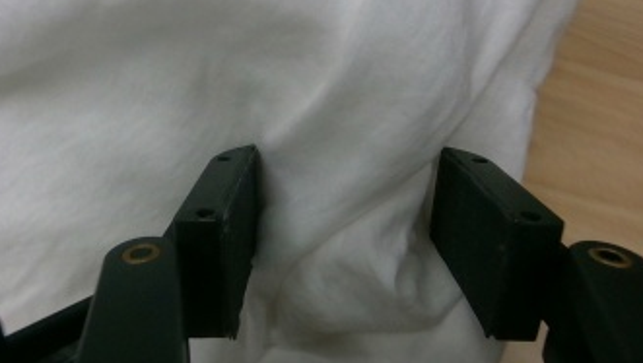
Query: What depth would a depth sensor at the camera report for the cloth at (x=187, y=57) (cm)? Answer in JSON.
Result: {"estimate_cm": 12.5}
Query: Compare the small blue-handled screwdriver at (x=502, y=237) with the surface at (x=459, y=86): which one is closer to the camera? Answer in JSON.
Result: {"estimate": null}
